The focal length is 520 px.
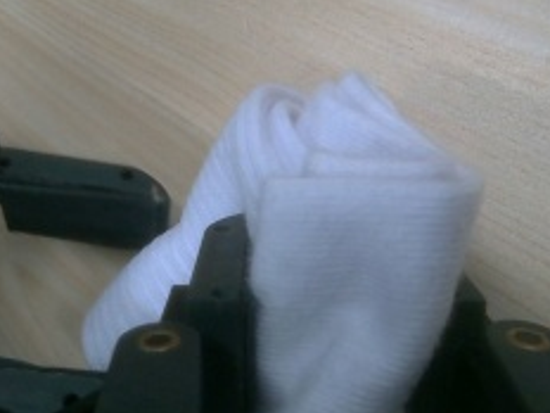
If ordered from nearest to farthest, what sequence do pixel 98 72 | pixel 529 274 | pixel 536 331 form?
1. pixel 536 331
2. pixel 529 274
3. pixel 98 72

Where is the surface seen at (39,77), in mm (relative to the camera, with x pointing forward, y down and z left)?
(182, -46, 84)

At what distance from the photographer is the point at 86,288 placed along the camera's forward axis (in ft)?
0.513

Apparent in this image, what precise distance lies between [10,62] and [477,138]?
0.552ft

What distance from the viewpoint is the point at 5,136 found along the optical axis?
0.186 meters

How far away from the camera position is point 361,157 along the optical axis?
0.085 meters

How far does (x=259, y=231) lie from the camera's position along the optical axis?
0.265 feet

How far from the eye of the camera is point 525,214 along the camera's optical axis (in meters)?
0.103

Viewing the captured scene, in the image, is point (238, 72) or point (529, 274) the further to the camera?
point (238, 72)

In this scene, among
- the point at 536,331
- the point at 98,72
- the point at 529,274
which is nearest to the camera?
the point at 536,331

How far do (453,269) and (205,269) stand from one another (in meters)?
0.037

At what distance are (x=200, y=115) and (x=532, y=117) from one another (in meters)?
0.084

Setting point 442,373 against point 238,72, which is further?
point 238,72

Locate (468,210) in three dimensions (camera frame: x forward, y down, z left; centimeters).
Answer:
(7.5, 0.1, -2.8)

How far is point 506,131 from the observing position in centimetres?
10.8

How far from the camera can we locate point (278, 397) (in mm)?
79

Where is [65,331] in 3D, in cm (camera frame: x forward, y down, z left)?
(15.8, 3.9, 6.6)

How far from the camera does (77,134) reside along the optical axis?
16.9 centimetres

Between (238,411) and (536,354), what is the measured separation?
0.042m

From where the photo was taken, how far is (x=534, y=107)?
0.106 meters

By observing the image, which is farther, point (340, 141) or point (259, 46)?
point (259, 46)

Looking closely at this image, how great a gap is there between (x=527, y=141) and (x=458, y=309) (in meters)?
0.046

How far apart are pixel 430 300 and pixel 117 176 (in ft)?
0.263
